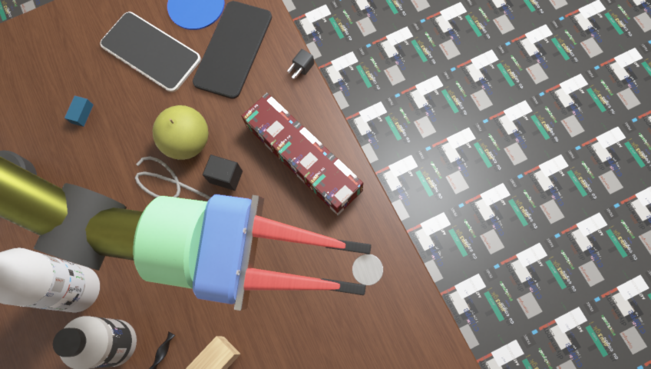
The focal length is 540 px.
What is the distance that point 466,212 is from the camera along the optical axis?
1.350 meters

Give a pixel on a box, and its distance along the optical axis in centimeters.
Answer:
[302, 154], 70.3 centimeters

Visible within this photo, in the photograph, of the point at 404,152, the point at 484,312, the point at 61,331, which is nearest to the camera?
the point at 61,331

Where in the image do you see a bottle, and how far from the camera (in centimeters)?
[95, 343], 59.3 centimeters

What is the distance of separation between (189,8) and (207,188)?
0.287 metres

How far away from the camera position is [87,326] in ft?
1.962

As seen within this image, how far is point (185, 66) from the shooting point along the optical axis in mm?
785

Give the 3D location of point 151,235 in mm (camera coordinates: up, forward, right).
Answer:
(-41, 429, -138)

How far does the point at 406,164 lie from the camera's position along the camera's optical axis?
4.575 ft

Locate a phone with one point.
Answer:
[232,49]

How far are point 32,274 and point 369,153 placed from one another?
0.959 m

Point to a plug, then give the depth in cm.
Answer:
(302, 63), 75.8 cm

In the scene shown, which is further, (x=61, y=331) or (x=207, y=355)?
(x=207, y=355)

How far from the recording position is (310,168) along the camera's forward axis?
0.697 metres

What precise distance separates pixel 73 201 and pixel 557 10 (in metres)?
1.441

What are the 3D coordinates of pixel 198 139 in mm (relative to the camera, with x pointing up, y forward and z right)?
(59, 708, -167)

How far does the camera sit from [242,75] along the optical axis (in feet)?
2.546

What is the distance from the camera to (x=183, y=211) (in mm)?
438

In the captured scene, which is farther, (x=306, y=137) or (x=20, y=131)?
(x=20, y=131)

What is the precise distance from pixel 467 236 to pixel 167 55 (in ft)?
2.806

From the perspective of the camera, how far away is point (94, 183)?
749 millimetres
